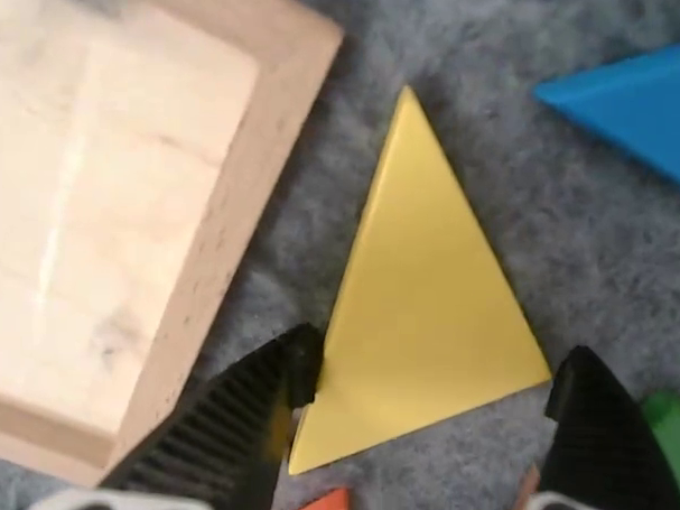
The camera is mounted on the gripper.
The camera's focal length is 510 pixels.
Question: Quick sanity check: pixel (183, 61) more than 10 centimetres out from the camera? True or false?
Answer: True

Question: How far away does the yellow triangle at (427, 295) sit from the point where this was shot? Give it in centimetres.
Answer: 22.8

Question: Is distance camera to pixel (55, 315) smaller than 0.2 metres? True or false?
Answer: False

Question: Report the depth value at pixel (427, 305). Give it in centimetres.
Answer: 23.0

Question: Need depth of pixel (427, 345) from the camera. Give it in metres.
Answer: 0.240

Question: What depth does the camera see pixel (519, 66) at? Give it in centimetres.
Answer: 19.1

